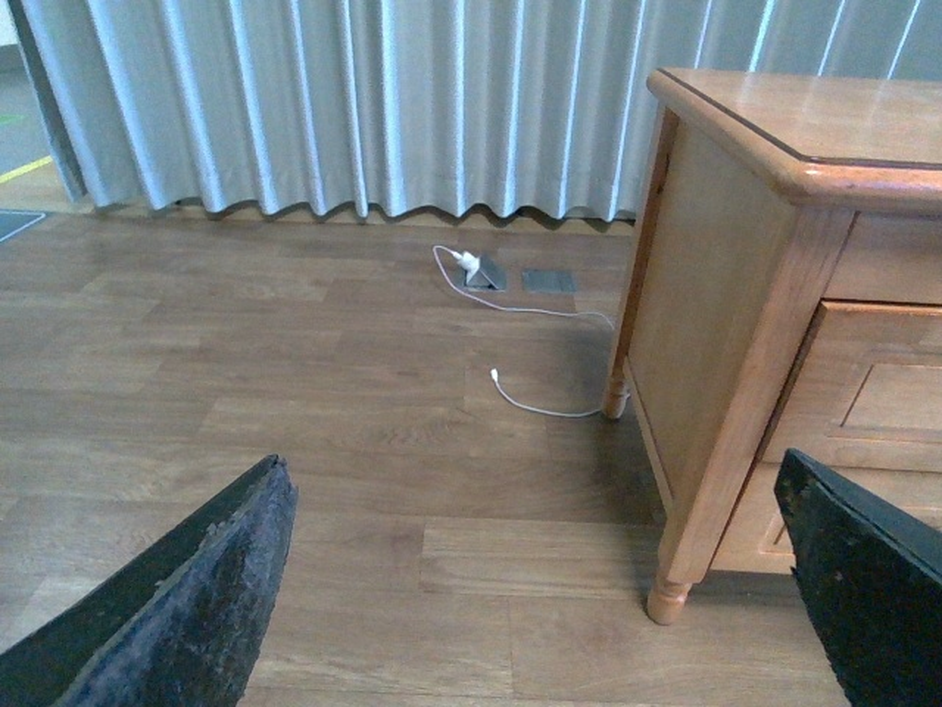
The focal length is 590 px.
The gripper needs to line up with the dresser; what side-to-side move does that take? right 0.215 meters
What lateral offset separates the top drawer at (891, 258) from the gripper's fingertips? right 0.272 meters
I need the approach-axis distance from the fingertips to the top drawer at (891, 258). approx. 0.293 meters
What's the along-axis gap between the gripper tips and the dresser? approx. 0.299 meters
